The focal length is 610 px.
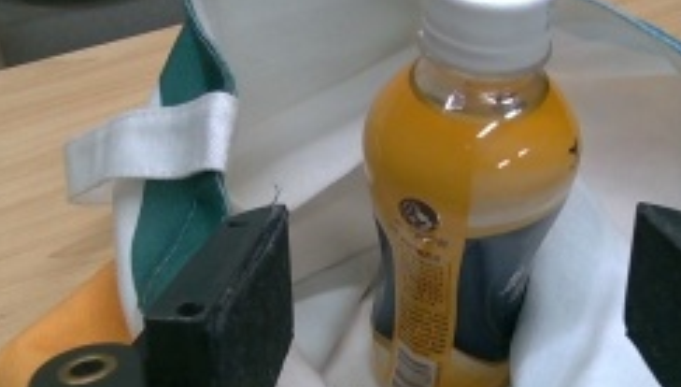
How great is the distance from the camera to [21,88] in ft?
1.337

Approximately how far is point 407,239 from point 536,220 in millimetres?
35

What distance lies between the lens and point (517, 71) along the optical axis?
5.31 inches

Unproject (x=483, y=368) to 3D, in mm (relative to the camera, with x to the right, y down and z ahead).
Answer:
(49, 60, 202)

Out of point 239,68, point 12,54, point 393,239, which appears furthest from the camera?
point 12,54

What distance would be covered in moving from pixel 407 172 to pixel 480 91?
0.027 metres

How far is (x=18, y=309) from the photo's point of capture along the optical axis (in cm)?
28.2

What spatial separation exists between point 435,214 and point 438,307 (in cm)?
4.1

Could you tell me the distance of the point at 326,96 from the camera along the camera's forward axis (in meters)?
0.245

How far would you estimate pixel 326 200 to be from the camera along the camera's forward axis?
0.245 metres

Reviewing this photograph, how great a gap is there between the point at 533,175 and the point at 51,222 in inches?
10.19

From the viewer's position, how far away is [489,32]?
0.421 feet

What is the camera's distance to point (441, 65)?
13.9 cm

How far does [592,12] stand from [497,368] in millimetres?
121

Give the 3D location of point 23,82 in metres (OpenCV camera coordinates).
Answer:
(-0.201, -0.070, 0.411)

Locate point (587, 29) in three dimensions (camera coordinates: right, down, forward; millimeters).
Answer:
(80, -53, 191)

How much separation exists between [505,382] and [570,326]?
0.031 m

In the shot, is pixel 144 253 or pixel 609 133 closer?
pixel 144 253

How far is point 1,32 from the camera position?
168.0cm

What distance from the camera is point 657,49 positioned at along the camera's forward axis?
7.45 inches

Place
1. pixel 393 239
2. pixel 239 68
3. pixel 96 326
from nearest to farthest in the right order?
pixel 393 239, pixel 96 326, pixel 239 68

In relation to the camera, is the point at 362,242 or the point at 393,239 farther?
the point at 362,242

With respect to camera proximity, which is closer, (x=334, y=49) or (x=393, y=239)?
(x=393, y=239)
